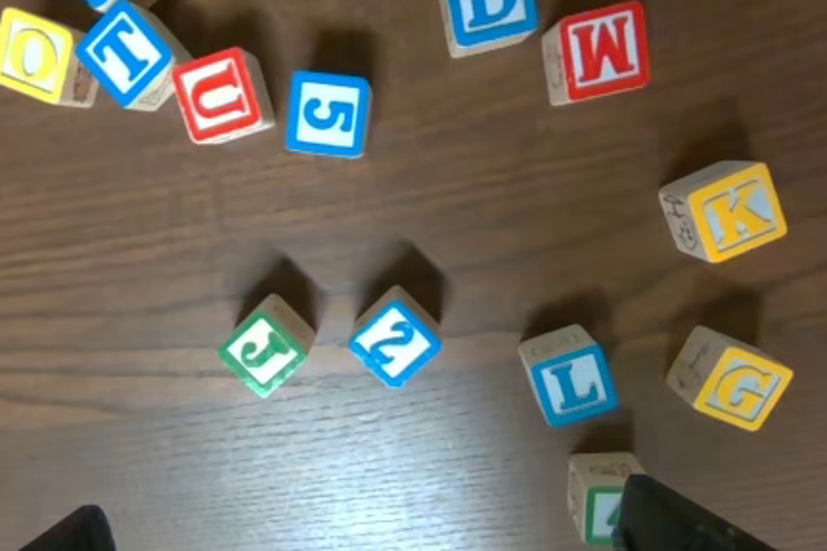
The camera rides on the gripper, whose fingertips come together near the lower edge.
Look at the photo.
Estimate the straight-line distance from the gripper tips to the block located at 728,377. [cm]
22.4 centimeters
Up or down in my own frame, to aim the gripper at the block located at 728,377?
down
